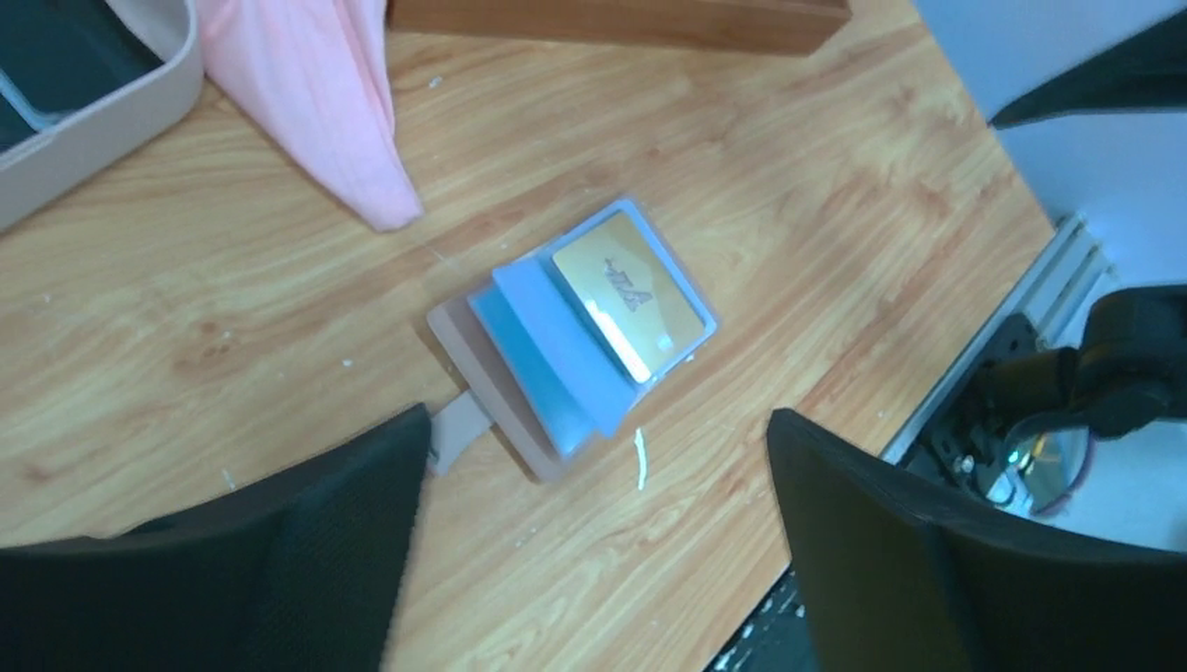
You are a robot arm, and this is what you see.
how long the gold card in real life Answer: Maybe 8.6 cm.
Depth reading at the gold card? Answer: I'd say 34.1 cm.
